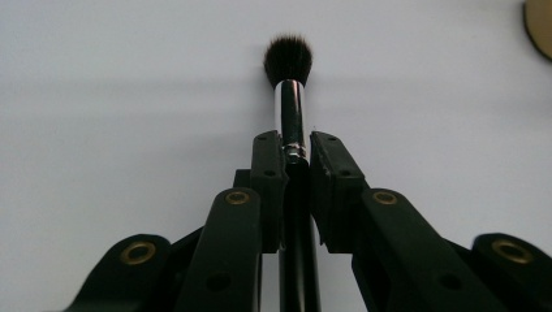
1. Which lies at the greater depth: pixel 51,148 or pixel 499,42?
pixel 499,42
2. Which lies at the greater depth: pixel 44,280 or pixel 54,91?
pixel 54,91
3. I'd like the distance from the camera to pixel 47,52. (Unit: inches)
5.4
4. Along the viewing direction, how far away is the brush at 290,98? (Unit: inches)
4.9
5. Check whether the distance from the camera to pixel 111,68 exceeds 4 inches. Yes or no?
yes
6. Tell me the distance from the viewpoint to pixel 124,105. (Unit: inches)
5.3
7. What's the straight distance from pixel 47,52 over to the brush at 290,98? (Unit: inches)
4.8
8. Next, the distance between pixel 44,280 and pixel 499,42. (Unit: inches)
10.7
